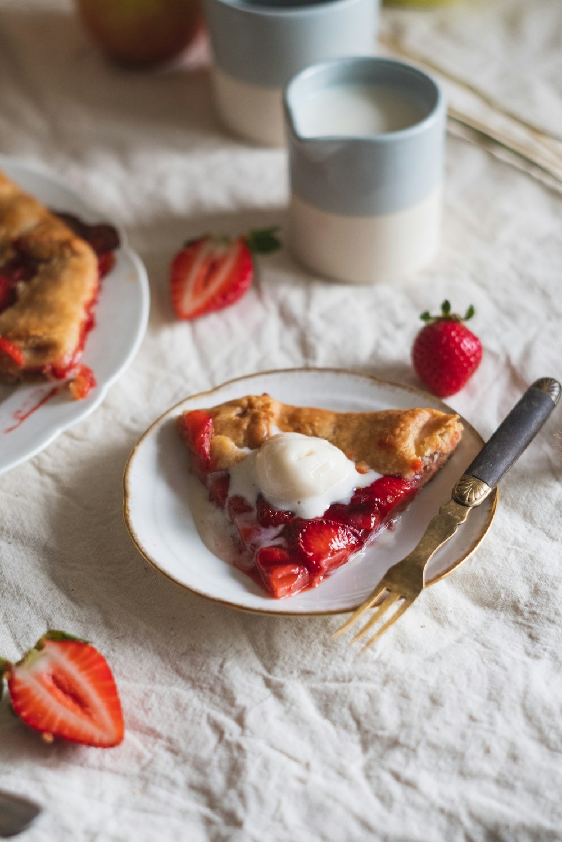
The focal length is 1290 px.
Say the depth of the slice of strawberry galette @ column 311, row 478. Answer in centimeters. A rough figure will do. Roughly 50 cm
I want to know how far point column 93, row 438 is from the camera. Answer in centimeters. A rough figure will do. Roughly 57 cm
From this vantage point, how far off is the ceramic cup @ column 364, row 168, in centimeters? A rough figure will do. Roughly 60 cm
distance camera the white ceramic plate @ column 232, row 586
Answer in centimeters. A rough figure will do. Roughly 48 cm
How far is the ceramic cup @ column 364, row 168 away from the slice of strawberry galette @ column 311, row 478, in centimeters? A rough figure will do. Roughly 17 cm
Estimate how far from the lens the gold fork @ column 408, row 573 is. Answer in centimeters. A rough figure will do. Roughly 48 cm
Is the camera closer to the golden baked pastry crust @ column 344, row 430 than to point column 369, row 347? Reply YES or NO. YES
